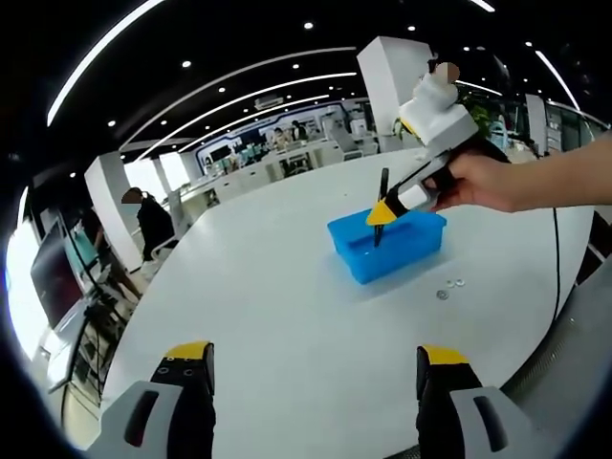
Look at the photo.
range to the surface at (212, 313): 31.1 centimetres
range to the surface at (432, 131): 14.3 centimetres
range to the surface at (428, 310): 21.4 centimetres
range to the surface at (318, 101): 448.3 centimetres
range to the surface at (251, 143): 455.2 centimetres
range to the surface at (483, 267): 23.0 centimetres
